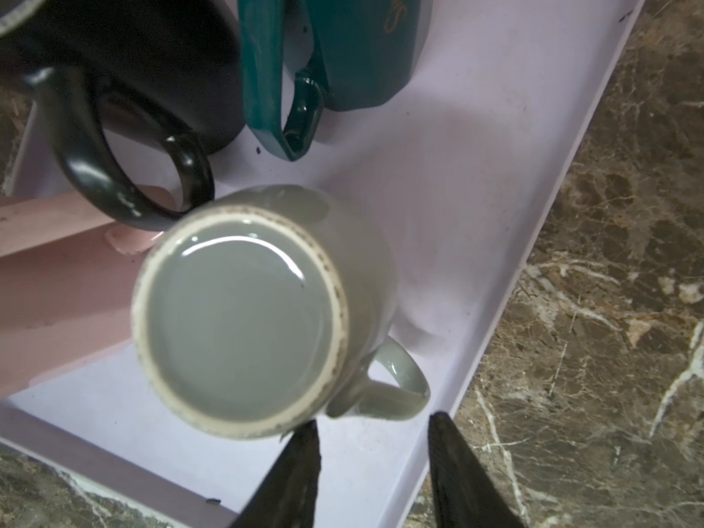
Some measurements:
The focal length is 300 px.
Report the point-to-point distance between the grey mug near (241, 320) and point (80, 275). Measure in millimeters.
111

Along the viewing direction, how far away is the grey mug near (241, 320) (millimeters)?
72

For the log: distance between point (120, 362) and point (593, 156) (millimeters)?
298

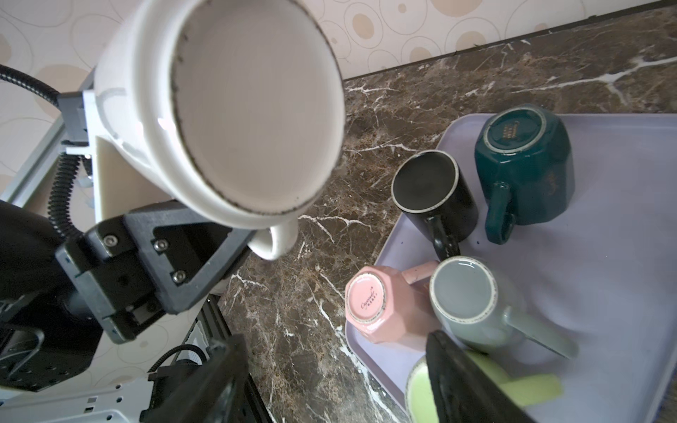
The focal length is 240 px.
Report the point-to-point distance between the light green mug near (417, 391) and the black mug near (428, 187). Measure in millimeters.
181

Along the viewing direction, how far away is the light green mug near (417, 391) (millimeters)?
187

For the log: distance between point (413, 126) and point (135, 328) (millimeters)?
466

